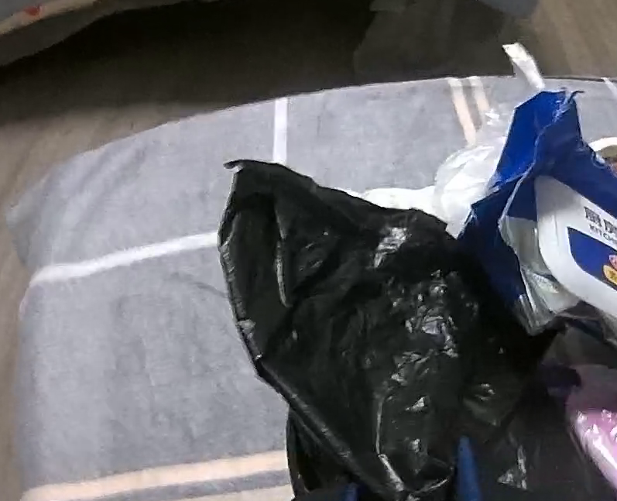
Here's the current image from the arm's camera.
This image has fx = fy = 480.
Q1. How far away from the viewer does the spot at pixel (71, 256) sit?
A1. About 25.1 cm

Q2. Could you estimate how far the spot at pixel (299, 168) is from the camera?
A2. About 26.9 cm

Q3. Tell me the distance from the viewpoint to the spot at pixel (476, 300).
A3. About 13.3 cm

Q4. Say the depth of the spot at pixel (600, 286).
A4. About 12.7 cm

